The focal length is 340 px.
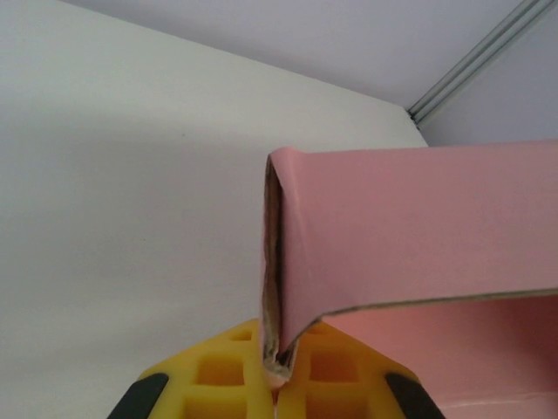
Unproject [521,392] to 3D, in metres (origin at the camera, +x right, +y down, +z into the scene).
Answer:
(0.111, 0.082, 0.153)

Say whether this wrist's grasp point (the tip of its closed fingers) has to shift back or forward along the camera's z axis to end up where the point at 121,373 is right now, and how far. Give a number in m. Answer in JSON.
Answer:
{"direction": "forward", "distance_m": 0.116}

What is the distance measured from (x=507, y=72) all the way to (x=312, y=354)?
2.545ft

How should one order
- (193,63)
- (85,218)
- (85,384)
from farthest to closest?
1. (193,63)
2. (85,218)
3. (85,384)

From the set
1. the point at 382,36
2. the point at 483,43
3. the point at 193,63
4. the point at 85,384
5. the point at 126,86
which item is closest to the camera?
the point at 85,384

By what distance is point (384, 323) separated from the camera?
140 mm

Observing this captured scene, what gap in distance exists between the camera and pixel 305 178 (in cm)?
7.1

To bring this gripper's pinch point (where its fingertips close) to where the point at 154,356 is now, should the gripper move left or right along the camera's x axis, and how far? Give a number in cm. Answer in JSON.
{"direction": "left", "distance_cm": 8.2}

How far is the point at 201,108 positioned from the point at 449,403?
13.59 inches

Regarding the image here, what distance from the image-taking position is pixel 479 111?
688mm

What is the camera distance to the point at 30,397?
0.596ft

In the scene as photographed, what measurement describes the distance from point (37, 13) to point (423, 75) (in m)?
0.661

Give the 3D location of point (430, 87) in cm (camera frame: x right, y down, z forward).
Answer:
(34.1, -26.8, 74.9)

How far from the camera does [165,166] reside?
1.025 feet

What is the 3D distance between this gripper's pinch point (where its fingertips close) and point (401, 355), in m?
0.079

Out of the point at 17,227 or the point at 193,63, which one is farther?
the point at 193,63

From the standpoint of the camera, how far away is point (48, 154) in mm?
261

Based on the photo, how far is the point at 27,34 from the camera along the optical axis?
31.2cm

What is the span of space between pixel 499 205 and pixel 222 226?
0.863 feet

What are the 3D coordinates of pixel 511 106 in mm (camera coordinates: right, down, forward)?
(445, -195, 640)

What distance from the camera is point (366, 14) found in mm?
523

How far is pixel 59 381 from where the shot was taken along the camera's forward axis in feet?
0.628

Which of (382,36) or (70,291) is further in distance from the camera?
(382,36)

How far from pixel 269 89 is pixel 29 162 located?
0.318 m

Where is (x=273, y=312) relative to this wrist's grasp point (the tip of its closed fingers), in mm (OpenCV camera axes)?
(-2, -14, -25)

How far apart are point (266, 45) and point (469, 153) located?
0.507 metres

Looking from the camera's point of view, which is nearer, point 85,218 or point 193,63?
point 85,218
